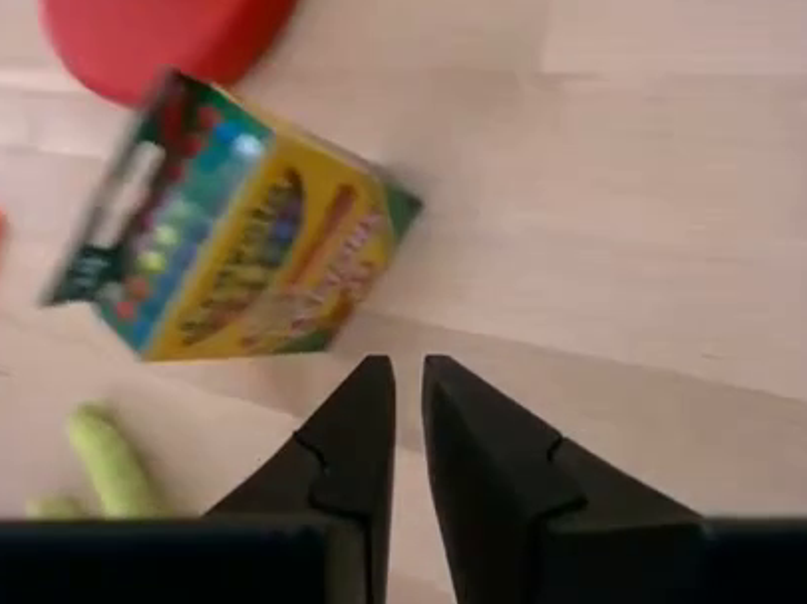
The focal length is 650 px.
**Question:** How far forward is the loose crayon box at x=233, y=221, measured from the fingertips along where the gripper points?
**Answer:** about 2.5 in

**Question:** Is the loose crayon box at x=233, y=221 left or right of the gripper, and by how much?
**Answer:** 1.6 in left

